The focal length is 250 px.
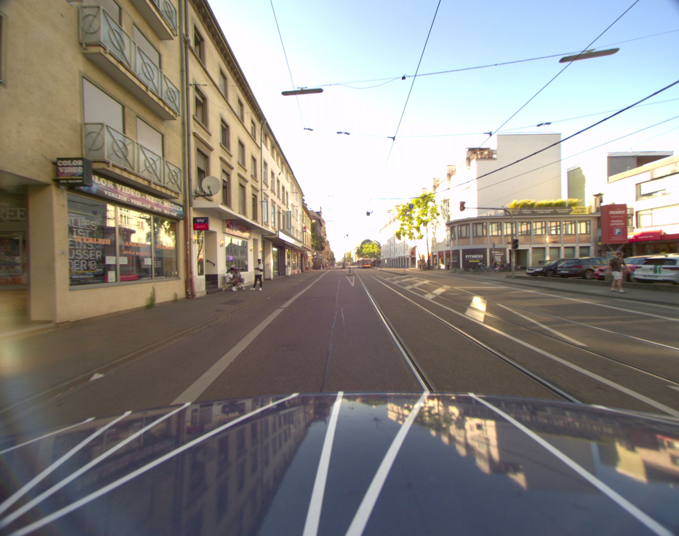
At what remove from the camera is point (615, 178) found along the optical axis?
2915 centimetres

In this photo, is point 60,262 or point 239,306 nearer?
point 60,262

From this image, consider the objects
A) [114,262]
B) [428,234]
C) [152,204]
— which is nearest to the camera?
[114,262]

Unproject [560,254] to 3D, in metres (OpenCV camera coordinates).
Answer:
(14.90, -0.89, 17.00)

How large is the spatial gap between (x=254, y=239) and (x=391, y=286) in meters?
11.5

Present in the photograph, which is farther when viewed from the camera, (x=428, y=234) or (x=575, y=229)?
(x=428, y=234)

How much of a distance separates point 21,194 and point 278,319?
6.36 meters

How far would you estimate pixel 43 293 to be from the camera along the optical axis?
5568 mm

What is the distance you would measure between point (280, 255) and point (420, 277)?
52.8 feet

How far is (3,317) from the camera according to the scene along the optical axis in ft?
19.1

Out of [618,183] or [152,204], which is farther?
[618,183]

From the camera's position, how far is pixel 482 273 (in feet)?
59.4

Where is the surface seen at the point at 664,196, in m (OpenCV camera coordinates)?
(32.68, -7.22, 25.21)

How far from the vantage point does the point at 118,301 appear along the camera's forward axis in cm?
723

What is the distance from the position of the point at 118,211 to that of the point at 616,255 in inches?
758

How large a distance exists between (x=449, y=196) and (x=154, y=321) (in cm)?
4561

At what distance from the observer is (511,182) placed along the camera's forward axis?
35.4 meters

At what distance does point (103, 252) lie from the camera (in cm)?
727

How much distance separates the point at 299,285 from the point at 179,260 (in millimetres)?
11382

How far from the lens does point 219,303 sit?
34.6 feet

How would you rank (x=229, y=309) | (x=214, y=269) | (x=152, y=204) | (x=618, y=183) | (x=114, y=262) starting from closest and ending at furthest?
(x=114, y=262) → (x=152, y=204) → (x=229, y=309) → (x=214, y=269) → (x=618, y=183)

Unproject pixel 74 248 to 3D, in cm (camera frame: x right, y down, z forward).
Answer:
(-666, -49, 643)

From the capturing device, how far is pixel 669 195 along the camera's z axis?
2490 cm
